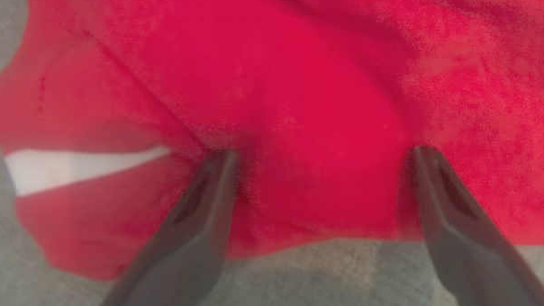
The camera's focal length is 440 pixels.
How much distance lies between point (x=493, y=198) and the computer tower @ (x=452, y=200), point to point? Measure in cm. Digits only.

Not visible

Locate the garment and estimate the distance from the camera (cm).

(x=386, y=9), 10 centimetres

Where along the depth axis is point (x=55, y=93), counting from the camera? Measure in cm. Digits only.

10

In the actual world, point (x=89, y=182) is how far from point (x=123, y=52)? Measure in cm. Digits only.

3

